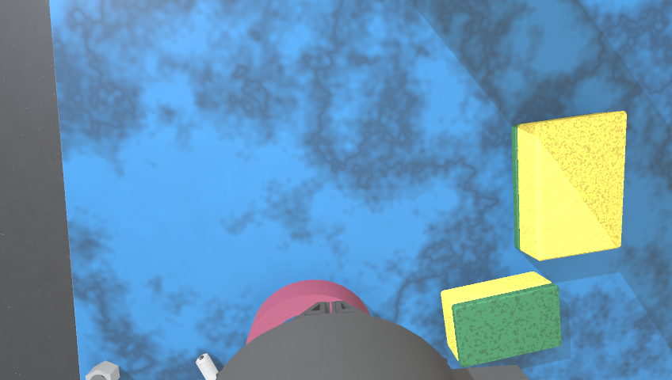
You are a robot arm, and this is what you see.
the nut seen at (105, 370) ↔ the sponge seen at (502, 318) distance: 32.3 centimetres.
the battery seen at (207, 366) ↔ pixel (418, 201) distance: 22.2 centimetres.
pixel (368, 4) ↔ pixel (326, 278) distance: 21.3 centimetres.
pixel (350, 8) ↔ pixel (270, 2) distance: 5.7 centimetres.
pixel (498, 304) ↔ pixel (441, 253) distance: 5.5 centimetres.
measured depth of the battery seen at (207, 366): 24.4 centimetres.
